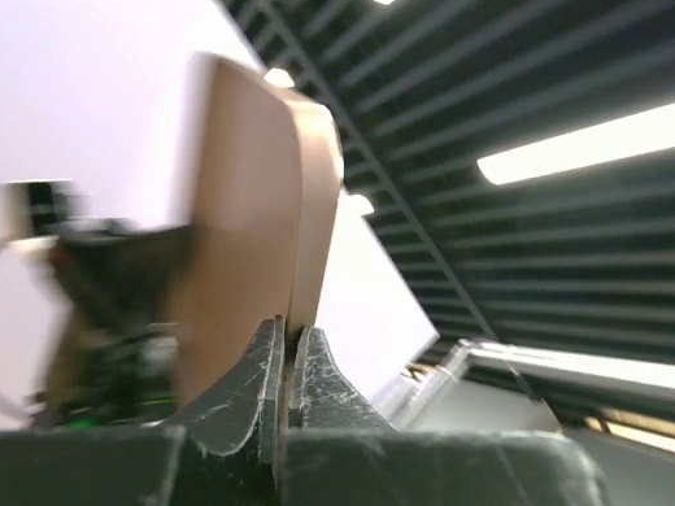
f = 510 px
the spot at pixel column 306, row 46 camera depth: 2.78 metres
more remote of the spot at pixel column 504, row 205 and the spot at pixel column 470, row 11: the spot at pixel column 504, row 205
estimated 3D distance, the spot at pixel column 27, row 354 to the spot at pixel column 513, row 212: 2.24 metres
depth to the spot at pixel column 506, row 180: 2.41 metres
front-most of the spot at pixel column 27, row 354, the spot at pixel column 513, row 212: the spot at pixel column 27, row 354
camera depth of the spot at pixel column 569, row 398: 2.81 metres
